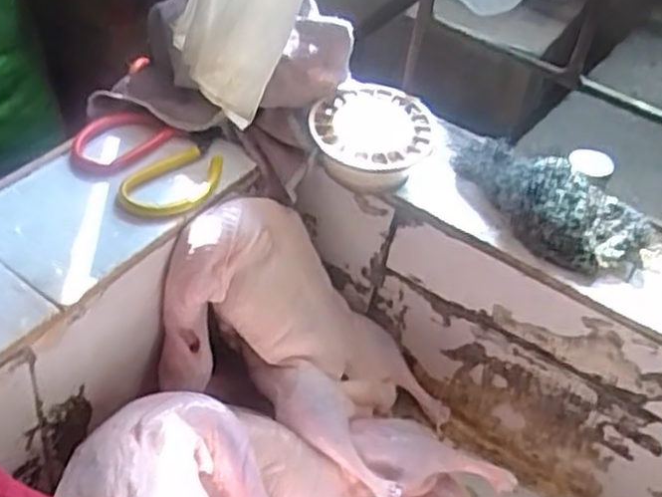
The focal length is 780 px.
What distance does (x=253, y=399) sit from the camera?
0.661 metres

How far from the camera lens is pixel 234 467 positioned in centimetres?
54.3

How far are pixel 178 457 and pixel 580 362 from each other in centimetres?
30.1

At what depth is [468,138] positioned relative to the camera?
24.97 inches

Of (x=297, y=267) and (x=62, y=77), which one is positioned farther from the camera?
(x=62, y=77)

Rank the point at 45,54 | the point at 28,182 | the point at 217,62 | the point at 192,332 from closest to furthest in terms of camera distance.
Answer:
1. the point at 217,62
2. the point at 28,182
3. the point at 192,332
4. the point at 45,54

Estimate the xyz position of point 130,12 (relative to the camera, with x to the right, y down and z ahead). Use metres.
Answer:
(-0.334, -0.394, 1.280)

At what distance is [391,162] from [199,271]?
0.158 m

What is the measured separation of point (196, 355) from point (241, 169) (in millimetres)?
146

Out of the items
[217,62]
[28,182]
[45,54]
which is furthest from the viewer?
[45,54]

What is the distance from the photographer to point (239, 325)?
0.585 metres

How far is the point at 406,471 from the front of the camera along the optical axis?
0.588m

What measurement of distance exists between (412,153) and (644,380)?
23.2cm

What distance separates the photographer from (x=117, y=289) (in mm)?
508

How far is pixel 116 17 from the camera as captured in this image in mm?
1292

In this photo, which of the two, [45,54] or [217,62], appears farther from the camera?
[45,54]

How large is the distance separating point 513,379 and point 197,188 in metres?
0.298

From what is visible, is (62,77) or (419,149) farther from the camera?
(62,77)

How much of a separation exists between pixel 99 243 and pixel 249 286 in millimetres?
120

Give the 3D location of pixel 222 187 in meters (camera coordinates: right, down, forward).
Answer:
(-0.080, -0.045, 0.569)

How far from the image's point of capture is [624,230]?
572mm

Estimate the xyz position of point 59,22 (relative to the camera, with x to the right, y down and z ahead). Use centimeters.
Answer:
(-47.4, -39.4, 133.4)

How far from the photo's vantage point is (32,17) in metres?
1.337
